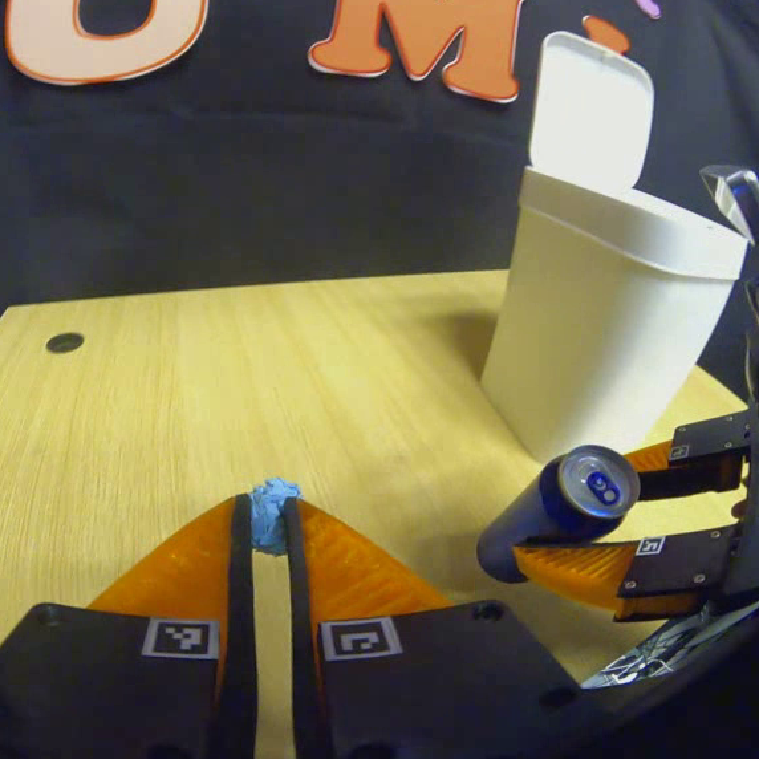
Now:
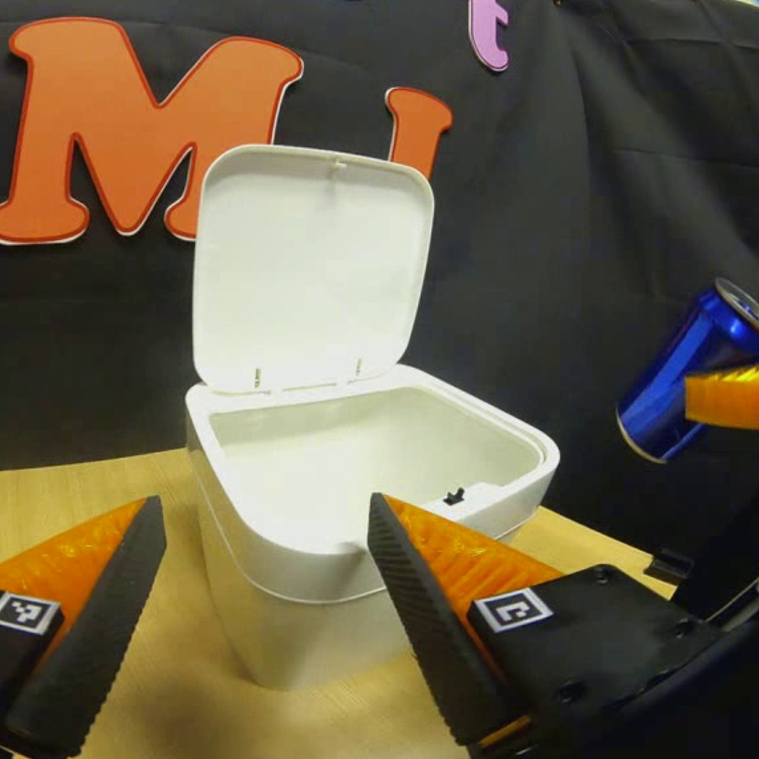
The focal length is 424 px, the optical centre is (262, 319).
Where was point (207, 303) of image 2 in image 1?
[538, 124]
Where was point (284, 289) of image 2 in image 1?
[575, 128]
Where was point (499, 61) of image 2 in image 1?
[654, 11]
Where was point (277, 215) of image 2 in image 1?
[575, 80]
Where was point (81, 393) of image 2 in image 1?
[358, 211]
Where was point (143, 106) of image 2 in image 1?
out of view
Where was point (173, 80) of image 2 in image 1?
out of view
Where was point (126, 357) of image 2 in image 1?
[402, 183]
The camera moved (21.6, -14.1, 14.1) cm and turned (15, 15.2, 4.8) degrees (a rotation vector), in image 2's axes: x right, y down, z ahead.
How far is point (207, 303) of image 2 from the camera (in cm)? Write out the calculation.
In image 1: (538, 124)
Lens distortion: too large to triangulate
Depth by eye ~ 31.9 cm
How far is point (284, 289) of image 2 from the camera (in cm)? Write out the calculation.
In image 1: (575, 128)
Lens distortion: too large to triangulate
Depth by eye ~ 34.0 cm
